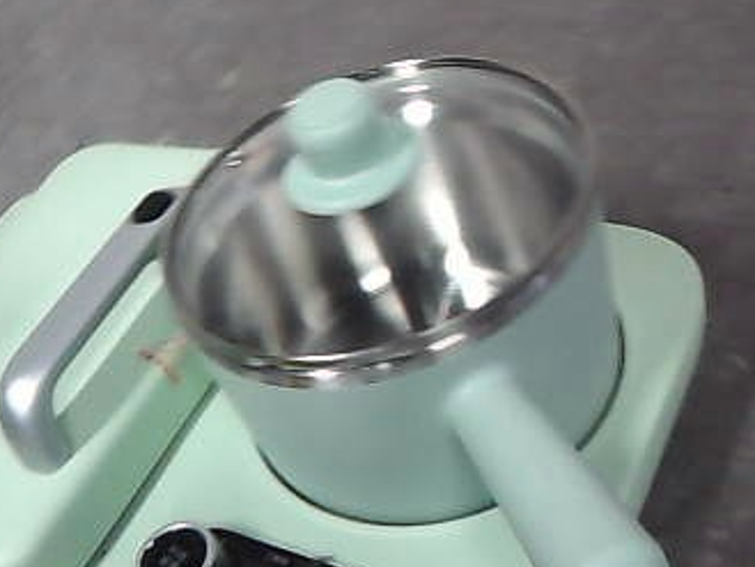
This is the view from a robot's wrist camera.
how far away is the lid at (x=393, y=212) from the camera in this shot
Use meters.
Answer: 0.374 m
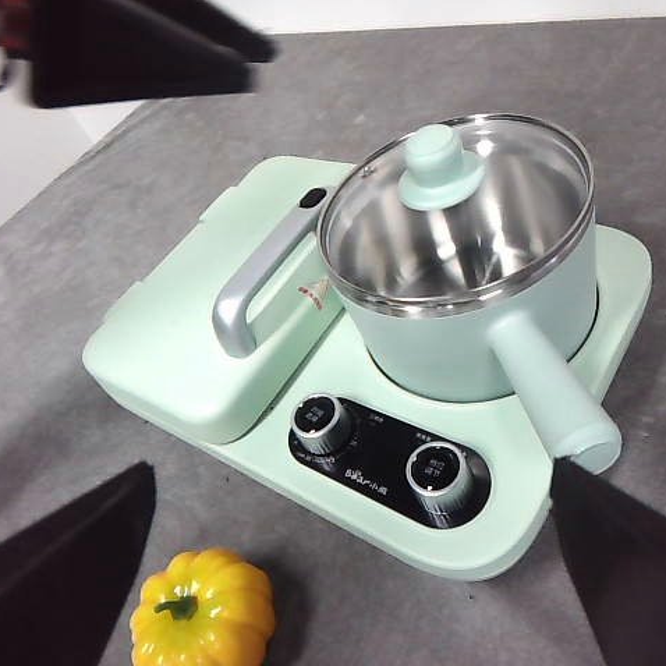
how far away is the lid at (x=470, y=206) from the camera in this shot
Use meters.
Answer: 0.362 m
